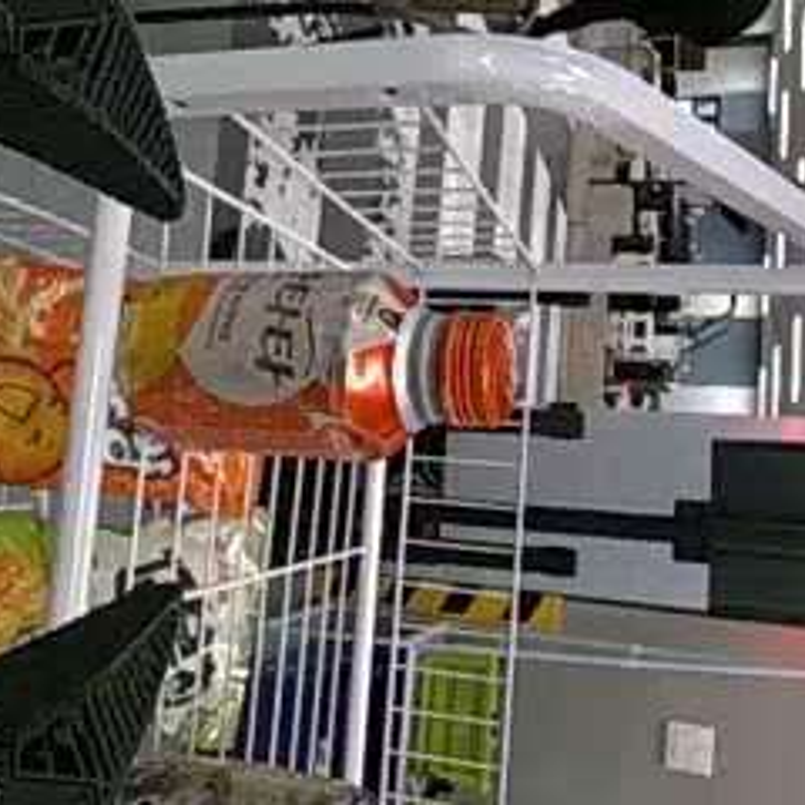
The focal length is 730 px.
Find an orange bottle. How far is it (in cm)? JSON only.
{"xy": [293, 363], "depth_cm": 22.6}
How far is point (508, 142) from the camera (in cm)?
433.8
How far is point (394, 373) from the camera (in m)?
0.23
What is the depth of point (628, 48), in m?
6.99
